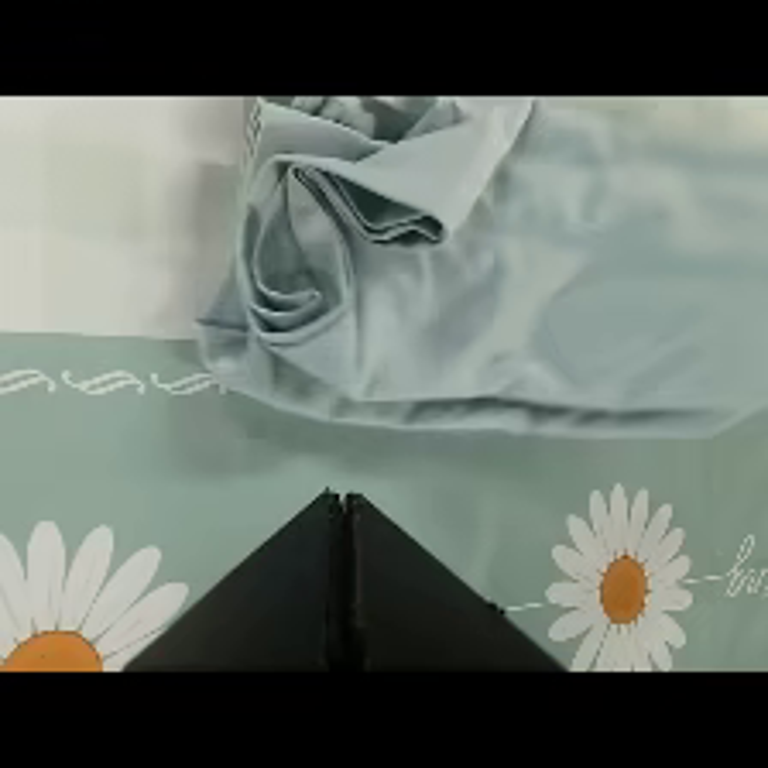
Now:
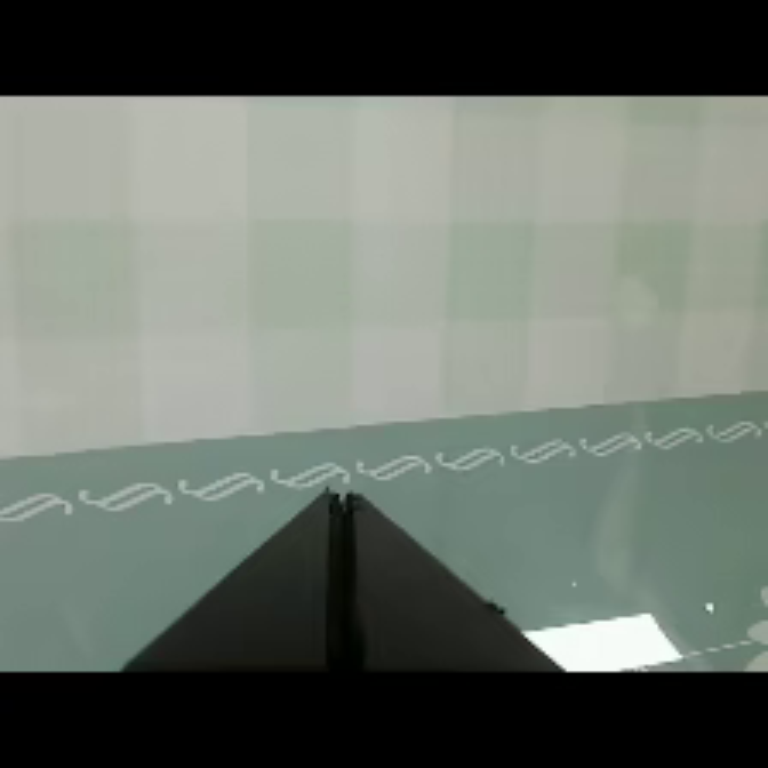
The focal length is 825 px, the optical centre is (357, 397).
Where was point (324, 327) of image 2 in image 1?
[113, 232]
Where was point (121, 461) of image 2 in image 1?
out of view
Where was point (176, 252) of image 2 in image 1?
out of view
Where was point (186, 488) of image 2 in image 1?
out of view
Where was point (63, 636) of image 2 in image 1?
out of view
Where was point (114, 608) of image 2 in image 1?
out of view
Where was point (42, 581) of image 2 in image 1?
out of view
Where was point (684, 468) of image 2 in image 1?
[465, 415]
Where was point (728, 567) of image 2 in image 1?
[518, 520]
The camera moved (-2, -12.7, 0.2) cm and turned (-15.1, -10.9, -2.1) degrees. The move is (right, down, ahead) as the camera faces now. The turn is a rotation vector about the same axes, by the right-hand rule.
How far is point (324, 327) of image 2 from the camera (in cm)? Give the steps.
Same point in image 1: (113, 232)
Lens distortion: small
Without the rotation = (113, 232) rotated by (15.1, 10.9, 2.1) degrees = (273, -8)
Shift in y = -8 − 327 = -335 px
Pixels from centre = -8 − 397 = -405 px
Depth = (focal length × move down − pixels from centre × move ahead) / shift = (825 × (-12.7) − (-405) × 0.2) / (-335) = (-10477.5 − (-81)) / (-335) = -10396.5 / (-335) = 31.0 cm
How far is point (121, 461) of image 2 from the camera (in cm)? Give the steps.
Same point in image 1: out of view, so can't triangulate
Estimated depth ≈ 29.4 cm
